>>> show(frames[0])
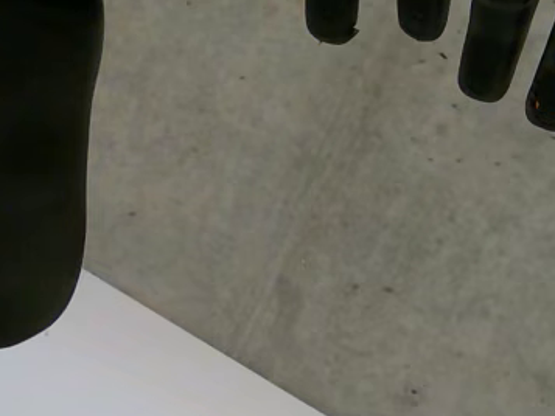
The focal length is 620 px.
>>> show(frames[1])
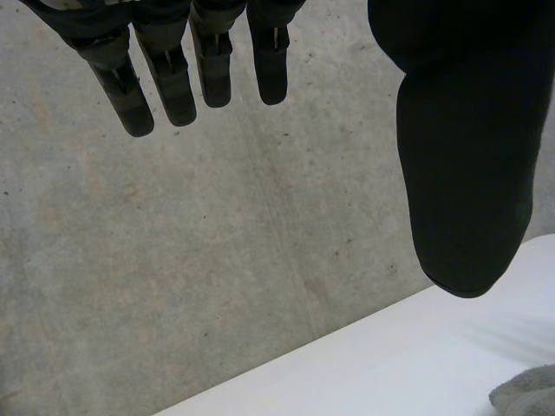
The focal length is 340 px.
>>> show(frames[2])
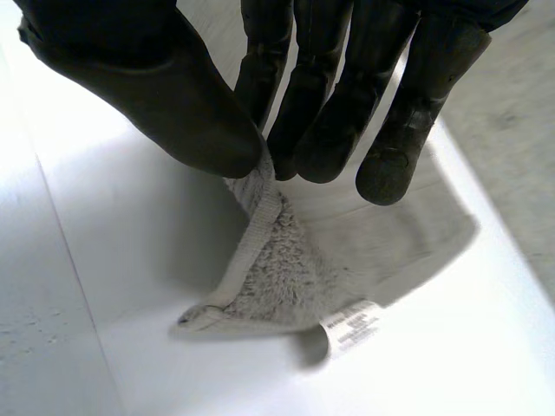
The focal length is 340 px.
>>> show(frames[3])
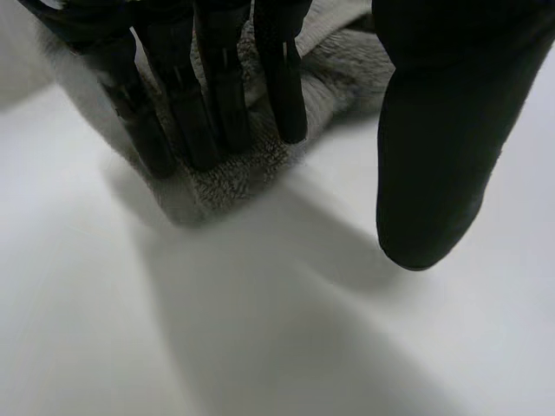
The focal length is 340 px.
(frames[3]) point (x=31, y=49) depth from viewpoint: 493mm.
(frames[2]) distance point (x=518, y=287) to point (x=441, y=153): 200mm.
